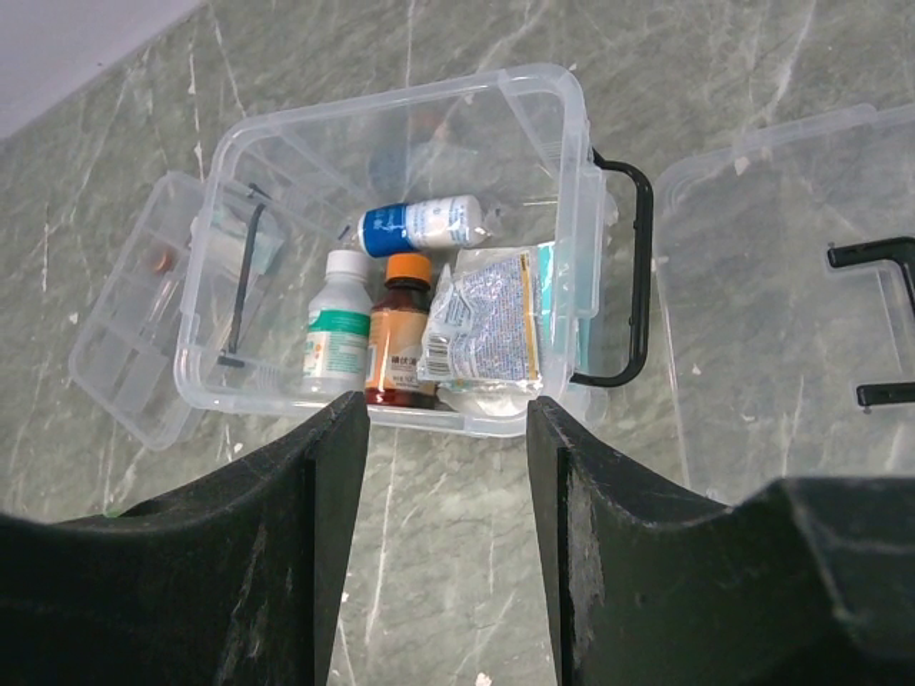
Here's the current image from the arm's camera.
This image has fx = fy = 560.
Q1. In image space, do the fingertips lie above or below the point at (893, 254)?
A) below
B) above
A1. A) below

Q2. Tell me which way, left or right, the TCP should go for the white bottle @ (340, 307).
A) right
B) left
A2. B) left

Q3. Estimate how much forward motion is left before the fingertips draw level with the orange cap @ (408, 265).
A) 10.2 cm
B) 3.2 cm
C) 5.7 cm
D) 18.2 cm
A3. D) 18.2 cm

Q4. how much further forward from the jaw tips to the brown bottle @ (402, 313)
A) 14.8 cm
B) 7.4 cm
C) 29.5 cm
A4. A) 14.8 cm

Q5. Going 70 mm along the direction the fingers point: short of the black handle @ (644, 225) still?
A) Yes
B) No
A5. A) Yes

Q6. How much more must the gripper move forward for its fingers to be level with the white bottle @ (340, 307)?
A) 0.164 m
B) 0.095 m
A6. A) 0.164 m

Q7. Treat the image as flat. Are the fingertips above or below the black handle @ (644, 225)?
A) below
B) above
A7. A) below

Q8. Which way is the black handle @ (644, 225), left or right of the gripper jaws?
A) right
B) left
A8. A) right

